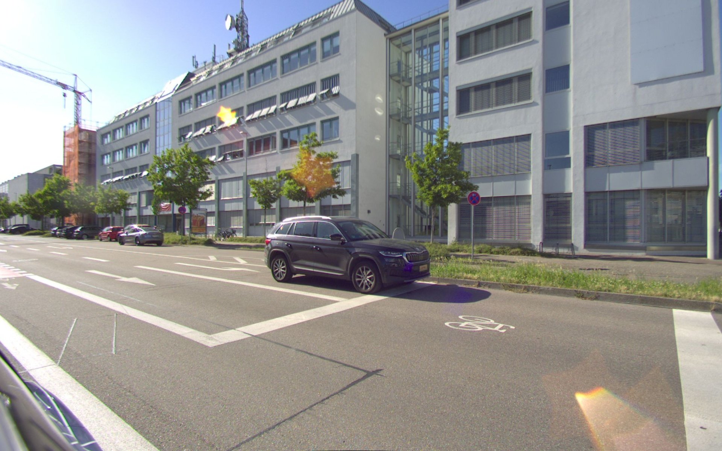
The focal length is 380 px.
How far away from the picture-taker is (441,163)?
21.0 meters

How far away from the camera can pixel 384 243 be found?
8.12 meters

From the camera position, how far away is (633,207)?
63.1ft

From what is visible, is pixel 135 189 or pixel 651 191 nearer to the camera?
pixel 651 191

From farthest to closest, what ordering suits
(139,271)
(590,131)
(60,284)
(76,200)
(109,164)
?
(109,164) > (76,200) > (590,131) > (139,271) > (60,284)

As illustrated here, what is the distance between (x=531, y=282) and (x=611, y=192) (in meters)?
15.5

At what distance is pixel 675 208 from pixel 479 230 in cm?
967

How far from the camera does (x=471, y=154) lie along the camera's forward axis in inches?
952

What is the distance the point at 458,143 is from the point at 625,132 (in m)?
8.31

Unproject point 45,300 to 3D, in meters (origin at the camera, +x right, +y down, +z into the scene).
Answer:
(-6.23, 1.49, 7.56)

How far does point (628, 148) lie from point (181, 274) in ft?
69.8

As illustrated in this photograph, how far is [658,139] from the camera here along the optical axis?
22628mm

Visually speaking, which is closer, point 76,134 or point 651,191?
point 651,191

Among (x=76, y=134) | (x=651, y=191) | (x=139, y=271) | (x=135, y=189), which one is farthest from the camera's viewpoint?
(x=76, y=134)

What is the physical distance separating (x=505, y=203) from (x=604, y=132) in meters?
6.22

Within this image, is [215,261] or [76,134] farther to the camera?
[76,134]

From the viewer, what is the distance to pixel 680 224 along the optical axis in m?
18.9

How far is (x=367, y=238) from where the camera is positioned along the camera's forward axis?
8.47m

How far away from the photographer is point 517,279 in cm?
837

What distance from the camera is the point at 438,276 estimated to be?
9.38 meters

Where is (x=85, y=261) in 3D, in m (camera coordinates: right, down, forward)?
(-11.50, 1.56, 16.02)

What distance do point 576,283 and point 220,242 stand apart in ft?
103

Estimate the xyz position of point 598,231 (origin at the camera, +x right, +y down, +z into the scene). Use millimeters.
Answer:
(12918, 395, 19970)
